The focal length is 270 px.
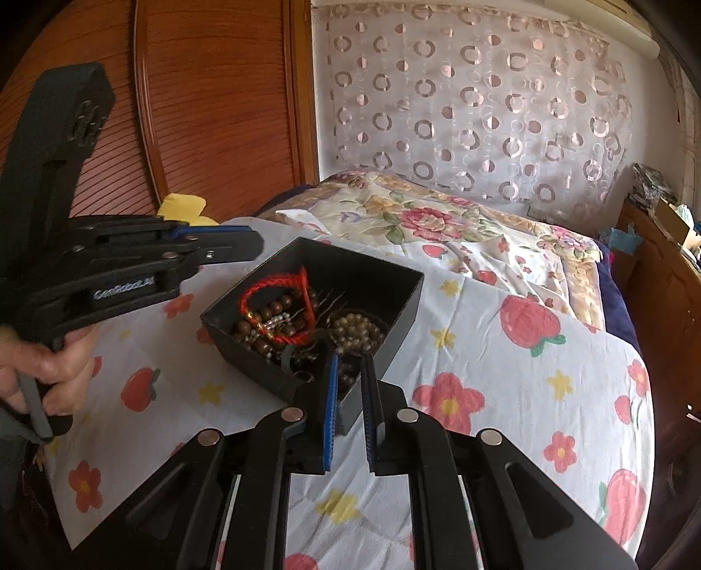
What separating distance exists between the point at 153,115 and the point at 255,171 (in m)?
0.532

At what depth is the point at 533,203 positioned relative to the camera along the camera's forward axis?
1.519 metres

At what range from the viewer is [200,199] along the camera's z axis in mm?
589

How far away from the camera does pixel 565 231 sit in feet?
3.006

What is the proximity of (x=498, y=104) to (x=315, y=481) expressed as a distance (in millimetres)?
2012

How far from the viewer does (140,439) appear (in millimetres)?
150

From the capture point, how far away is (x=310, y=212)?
0.962 m

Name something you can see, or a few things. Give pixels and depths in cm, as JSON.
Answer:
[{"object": "brown wooden beads", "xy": [267, 316], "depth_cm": 23.5}, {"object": "flowered cloth", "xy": [504, 395], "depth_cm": 18.1}, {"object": "black box", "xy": [394, 290], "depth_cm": 22.4}]

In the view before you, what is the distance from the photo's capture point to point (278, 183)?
3.780 ft

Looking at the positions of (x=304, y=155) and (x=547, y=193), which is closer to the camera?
(x=304, y=155)

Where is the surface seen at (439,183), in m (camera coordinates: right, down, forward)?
(0.672, -0.837, 1.818)

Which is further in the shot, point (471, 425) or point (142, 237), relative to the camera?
point (471, 425)

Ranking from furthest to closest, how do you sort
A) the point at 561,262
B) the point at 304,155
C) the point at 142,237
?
1. the point at 304,155
2. the point at 561,262
3. the point at 142,237

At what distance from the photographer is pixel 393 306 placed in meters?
0.231

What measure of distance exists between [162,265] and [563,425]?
11.06 inches

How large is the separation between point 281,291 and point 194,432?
0.502 feet

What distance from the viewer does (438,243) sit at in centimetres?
85.8

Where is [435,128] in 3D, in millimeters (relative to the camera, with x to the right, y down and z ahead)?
(607, -1172, 1565)
